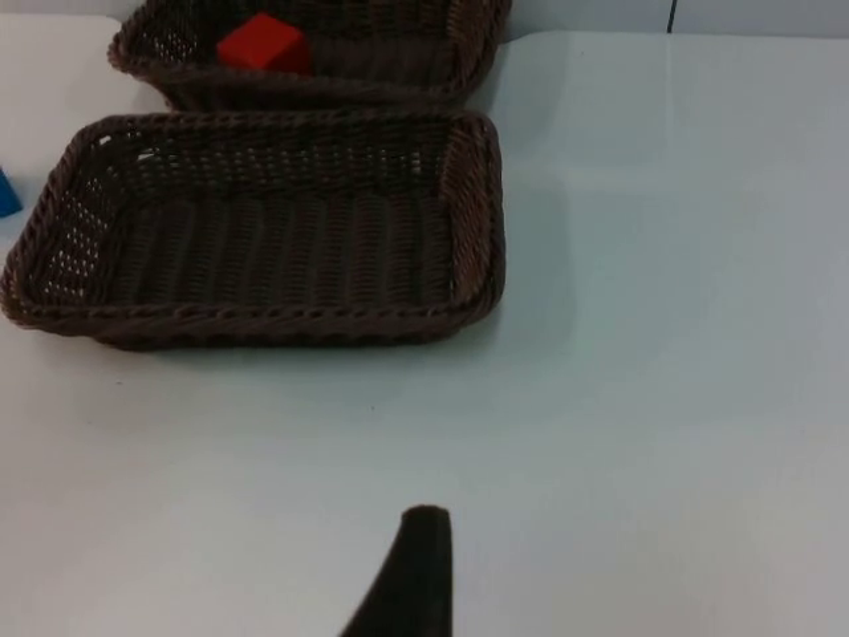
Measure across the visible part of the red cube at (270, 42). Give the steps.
Actual size ~ 6.5 cm
Opposite edges: (222, 38), (308, 46)
Size in pixels = sqrt((308 - 222)**2 + (46 - 38)**2) = 86 px
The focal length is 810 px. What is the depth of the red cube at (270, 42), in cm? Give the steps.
Depth = focal length * actual size / size in pixels = 810 * 6.5 / 86 = 61.2 cm
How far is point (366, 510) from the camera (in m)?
0.435
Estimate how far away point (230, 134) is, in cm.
56.4
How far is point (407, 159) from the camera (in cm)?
56.8
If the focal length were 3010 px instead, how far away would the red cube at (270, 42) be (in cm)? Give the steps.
Depth = focal length * actual size / size in pixels = 3010 * 6.5 / 86 = 227.5 cm
